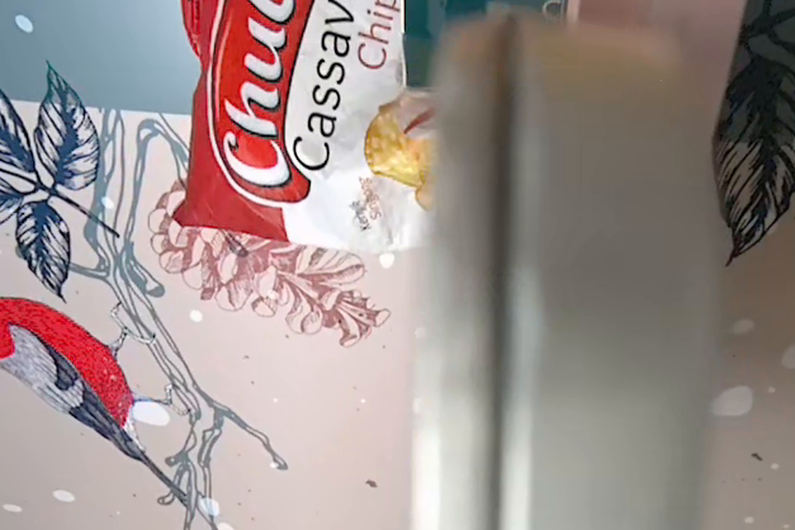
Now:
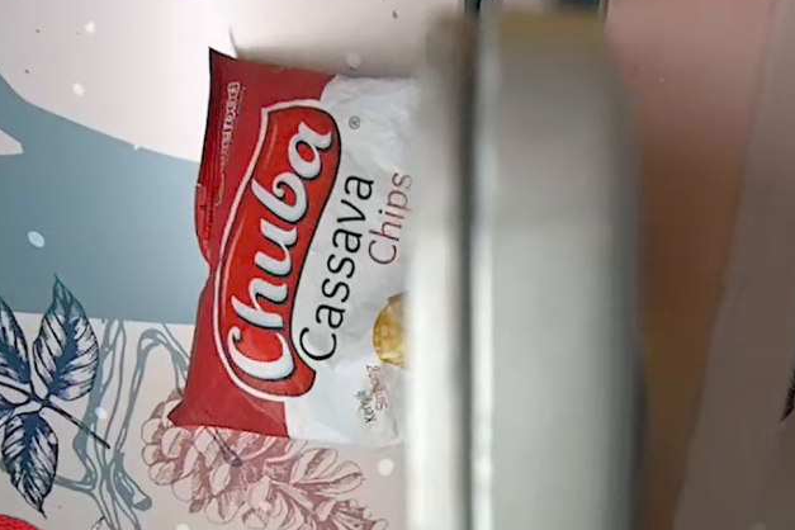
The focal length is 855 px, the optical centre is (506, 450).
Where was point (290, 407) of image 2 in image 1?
[289, 213]
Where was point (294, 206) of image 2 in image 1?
[281, 4]
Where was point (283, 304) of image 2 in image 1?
[275, 111]
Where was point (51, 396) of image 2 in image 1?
[57, 185]
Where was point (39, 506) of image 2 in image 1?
[58, 291]
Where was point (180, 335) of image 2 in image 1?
[177, 126]
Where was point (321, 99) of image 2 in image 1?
out of view
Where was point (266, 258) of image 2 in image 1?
[256, 60]
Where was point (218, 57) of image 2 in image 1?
out of view
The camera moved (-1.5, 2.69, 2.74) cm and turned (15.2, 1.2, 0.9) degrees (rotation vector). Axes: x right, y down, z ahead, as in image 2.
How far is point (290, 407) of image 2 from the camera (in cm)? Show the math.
In image 1: (289, 213)
Lens distortion: small, but non-square pixels can throw off triangulation
Estimated depth ≈ 42.4 cm
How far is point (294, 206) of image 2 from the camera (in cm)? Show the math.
In image 1: (281, 4)
Lens distortion: small, but non-square pixels can throw off triangulation
Estimated depth ≈ 40.7 cm
